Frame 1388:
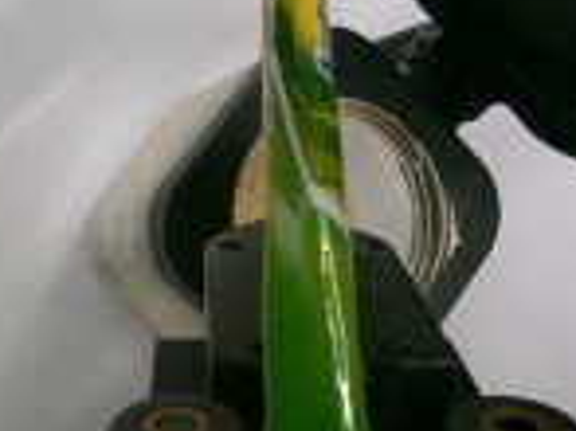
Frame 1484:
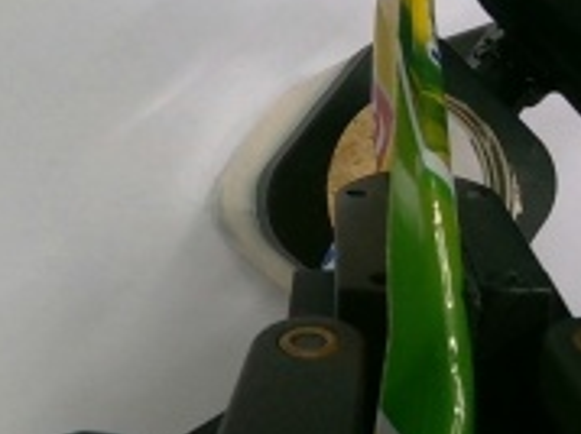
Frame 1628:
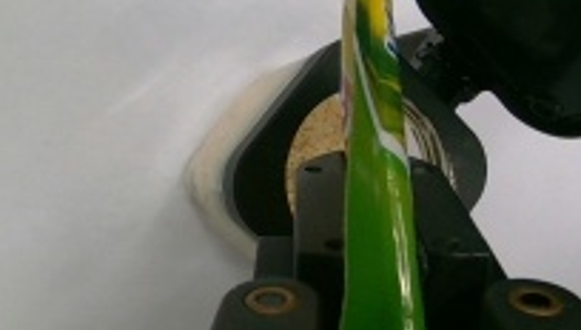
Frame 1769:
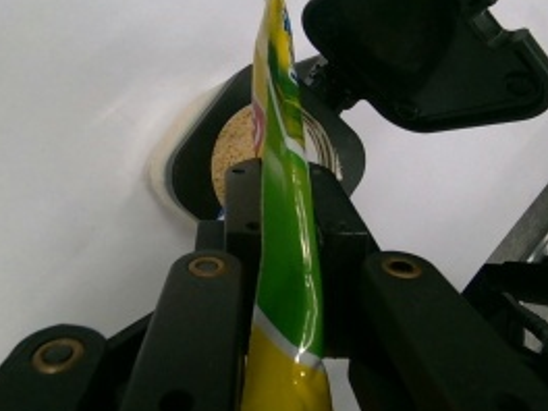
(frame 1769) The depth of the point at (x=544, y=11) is 0.358 meters.
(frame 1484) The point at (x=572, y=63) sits 0.182 meters from the camera.
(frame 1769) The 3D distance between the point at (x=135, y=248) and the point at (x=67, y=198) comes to 0.046 meters.
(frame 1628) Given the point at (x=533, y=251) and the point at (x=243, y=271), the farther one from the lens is the point at (x=533, y=251).
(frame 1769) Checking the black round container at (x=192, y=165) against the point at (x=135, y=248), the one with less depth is the black round container at (x=192, y=165).
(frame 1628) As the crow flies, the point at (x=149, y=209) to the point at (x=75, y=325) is 0.054 meters.
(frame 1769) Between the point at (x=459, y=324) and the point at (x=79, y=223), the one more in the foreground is the point at (x=459, y=324).
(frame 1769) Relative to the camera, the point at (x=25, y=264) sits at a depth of 0.225 meters.
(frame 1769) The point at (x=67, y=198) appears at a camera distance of 0.231 meters.
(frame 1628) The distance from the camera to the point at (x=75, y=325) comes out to 0.242 meters.
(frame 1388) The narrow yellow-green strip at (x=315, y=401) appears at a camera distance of 0.082 meters.
